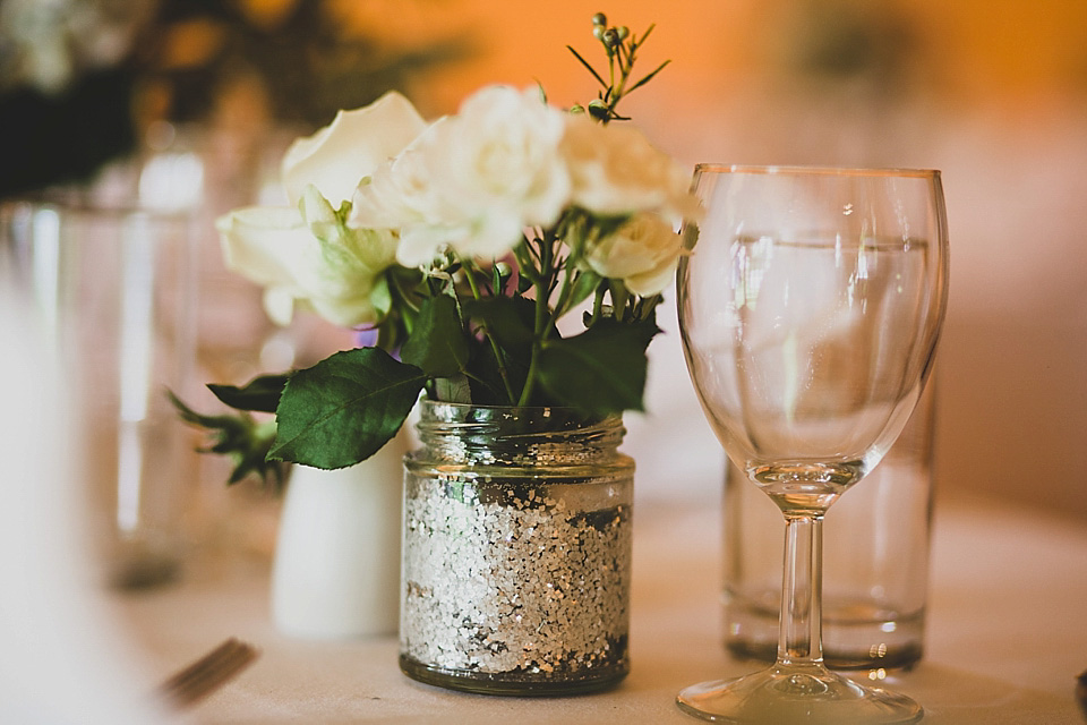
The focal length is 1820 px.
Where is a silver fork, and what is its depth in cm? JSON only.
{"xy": [207, 673], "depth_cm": 64.4}
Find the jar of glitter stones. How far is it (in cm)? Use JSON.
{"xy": [515, 551], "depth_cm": 60.0}
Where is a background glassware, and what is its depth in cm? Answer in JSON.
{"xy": [850, 559], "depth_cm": 69.3}
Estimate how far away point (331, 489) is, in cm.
71.3
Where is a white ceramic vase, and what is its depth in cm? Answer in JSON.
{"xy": [340, 549], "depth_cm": 71.1}
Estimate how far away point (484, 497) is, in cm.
60.4
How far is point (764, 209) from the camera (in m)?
0.580
